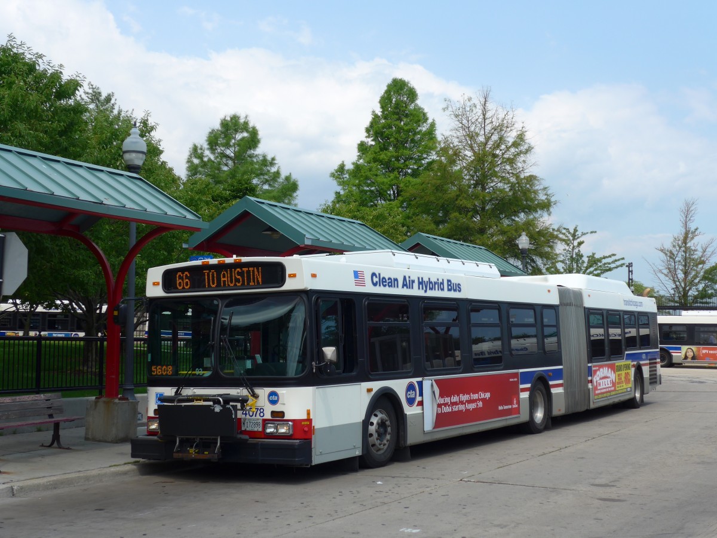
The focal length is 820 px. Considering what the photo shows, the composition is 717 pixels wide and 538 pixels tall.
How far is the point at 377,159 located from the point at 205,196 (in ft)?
74.9

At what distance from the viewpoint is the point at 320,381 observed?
1023 centimetres

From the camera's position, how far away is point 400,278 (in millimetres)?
12195

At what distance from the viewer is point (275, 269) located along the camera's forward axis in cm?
1034

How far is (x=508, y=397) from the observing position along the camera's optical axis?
14.9 metres

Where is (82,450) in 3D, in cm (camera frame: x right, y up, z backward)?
(-421, -277, -1259)

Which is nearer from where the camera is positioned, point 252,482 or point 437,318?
point 252,482

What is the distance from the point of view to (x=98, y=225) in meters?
19.8

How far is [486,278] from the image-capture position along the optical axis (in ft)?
48.2

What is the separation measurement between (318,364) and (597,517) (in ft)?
12.3

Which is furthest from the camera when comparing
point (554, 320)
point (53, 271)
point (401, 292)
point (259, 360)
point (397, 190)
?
point (397, 190)

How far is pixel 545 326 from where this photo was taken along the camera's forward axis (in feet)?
54.5

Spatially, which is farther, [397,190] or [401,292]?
[397,190]

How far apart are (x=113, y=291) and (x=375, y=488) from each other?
6.19 m

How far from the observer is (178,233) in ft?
88.4

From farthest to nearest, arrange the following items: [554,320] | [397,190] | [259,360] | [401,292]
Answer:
[397,190] > [554,320] > [401,292] > [259,360]

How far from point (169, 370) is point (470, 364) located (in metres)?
5.24

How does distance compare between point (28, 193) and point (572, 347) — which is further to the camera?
point (572, 347)

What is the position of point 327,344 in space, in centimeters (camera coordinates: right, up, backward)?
(-39, -96, -1048)

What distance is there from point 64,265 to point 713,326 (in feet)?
125

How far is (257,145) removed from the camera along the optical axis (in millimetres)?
65312

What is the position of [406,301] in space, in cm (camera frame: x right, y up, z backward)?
(71, -48, -1224)

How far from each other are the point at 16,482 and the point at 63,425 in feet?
19.0
